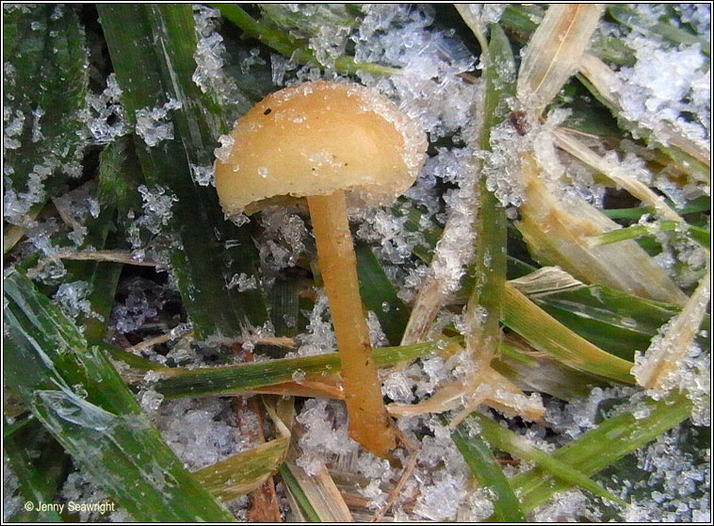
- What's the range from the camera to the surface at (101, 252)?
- approx. 5.9 centimeters
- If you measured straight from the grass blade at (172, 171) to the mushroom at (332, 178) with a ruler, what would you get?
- approx. 1.6 centimeters
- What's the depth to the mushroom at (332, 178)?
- approx. 4.9 centimeters
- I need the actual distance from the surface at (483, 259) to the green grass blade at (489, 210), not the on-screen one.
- approx. 0.4 centimeters
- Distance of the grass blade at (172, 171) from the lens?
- approx. 5.9 centimeters
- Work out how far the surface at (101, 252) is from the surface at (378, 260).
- approx. 2.3 centimeters
